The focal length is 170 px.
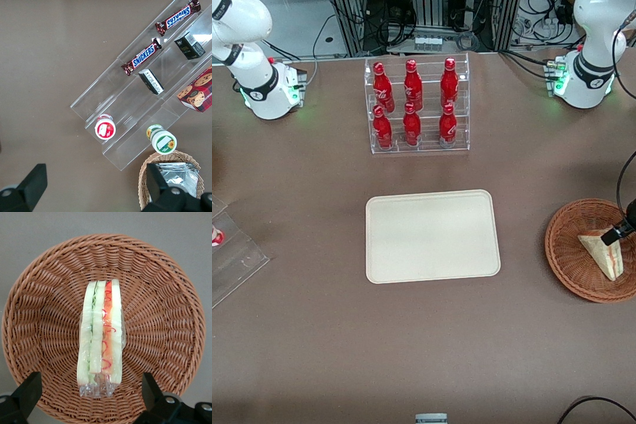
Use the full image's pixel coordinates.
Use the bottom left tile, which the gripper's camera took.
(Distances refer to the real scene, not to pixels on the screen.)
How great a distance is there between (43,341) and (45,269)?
12.1cm

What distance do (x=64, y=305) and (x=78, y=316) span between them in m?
0.029

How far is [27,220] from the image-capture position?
10.60 inches

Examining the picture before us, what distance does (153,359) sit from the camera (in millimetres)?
292

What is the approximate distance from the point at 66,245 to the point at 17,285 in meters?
0.086

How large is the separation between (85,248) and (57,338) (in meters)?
0.149

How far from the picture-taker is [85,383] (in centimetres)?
17.3

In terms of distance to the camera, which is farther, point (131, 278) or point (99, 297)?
point (131, 278)

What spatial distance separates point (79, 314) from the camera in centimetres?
27.9

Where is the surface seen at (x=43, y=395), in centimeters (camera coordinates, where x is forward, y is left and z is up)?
(26.8, 9.8, -12.4)

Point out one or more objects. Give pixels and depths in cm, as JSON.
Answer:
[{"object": "reddish-brown wicker basket", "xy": [34, 322], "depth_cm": 27.6}, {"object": "sandwich", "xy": [100, 335], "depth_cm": 19.4}]

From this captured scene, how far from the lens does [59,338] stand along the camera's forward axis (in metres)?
0.286

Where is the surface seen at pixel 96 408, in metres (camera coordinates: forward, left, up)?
(0.288, 0.015, -0.154)

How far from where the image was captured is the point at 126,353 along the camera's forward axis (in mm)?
291

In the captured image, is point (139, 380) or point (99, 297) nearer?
point (99, 297)

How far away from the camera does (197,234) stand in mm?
277

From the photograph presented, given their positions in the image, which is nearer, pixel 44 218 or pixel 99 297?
pixel 99 297

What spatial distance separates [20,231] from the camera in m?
0.271
